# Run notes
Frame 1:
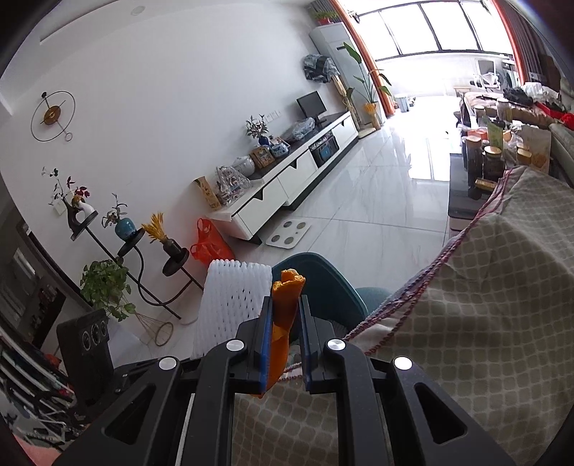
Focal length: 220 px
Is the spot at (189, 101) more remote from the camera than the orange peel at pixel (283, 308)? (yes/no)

Yes

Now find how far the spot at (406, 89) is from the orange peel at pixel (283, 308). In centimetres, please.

468.7 cm

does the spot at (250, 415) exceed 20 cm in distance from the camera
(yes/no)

No

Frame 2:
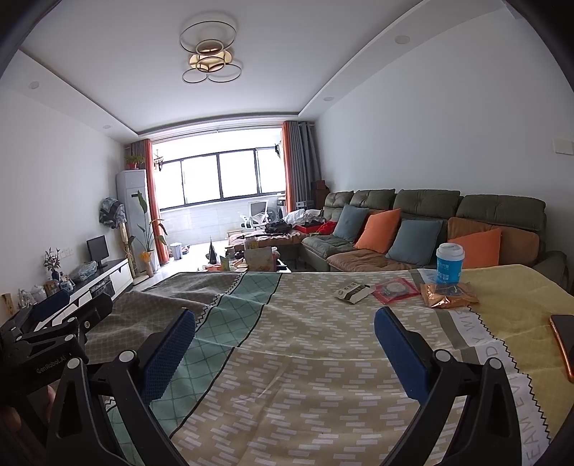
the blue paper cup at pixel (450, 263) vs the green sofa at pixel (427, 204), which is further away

The green sofa

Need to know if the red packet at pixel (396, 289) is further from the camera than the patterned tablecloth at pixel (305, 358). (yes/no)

Yes

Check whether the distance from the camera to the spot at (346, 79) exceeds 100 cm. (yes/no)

Yes

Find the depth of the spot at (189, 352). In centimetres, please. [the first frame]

117.5 cm

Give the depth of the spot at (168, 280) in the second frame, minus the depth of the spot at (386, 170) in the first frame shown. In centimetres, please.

-118.9 cm

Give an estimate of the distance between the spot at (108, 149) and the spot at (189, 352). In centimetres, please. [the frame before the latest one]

149.4 cm

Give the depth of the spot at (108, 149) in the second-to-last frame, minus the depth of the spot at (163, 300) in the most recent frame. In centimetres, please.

70.9 cm

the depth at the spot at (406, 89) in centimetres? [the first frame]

286.4 cm

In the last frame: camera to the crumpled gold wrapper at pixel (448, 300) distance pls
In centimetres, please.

26.5 cm

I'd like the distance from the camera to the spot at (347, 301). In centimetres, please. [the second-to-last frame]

26.7 cm

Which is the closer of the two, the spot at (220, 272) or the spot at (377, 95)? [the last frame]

The spot at (220, 272)

